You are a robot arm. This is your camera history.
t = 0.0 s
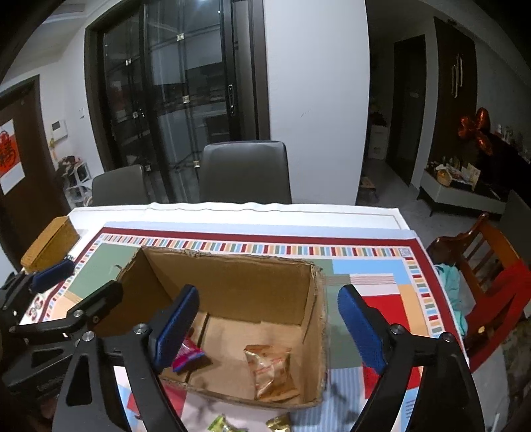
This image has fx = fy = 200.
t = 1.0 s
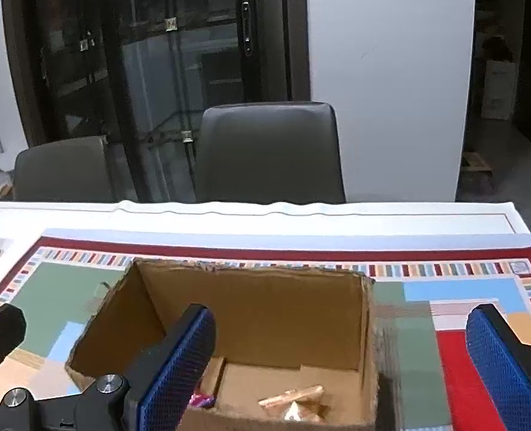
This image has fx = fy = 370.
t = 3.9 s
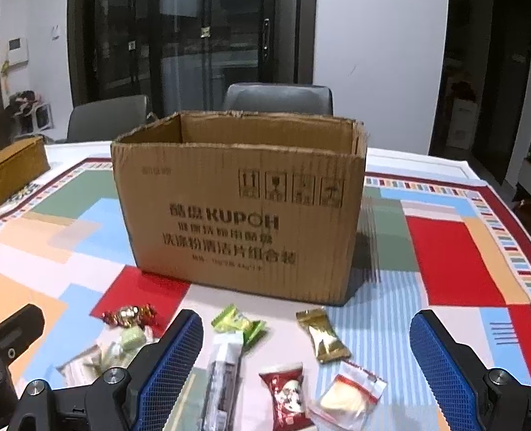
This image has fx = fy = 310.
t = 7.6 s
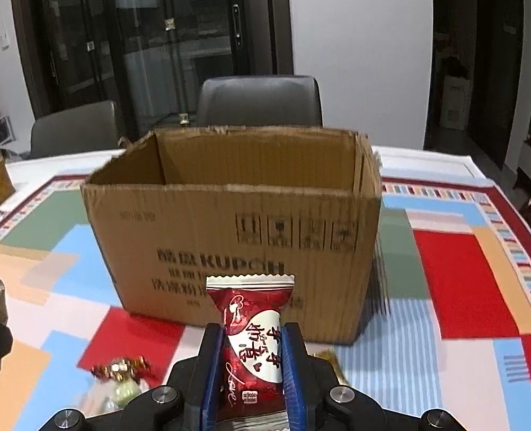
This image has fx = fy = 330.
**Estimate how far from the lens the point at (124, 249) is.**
0.258 m

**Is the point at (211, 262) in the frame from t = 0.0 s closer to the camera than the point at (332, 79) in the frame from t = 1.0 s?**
yes

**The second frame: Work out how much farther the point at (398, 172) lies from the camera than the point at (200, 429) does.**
1.176 m

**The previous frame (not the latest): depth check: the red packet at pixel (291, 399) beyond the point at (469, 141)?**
no

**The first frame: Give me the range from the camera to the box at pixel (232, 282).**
0.249 m

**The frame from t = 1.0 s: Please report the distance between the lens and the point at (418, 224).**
0.595 m

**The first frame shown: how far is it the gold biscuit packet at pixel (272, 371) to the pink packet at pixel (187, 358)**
0.117 m

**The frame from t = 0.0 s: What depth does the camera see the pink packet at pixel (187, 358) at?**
0.225 m

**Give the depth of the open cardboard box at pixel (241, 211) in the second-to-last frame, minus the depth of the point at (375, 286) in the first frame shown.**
-0.089 m

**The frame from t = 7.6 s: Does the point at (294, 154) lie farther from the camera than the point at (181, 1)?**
no

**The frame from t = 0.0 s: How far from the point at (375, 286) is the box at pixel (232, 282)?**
0.272 m

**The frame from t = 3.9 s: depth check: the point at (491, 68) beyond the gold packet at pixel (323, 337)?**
yes

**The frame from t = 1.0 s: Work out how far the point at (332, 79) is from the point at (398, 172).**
0.461 m

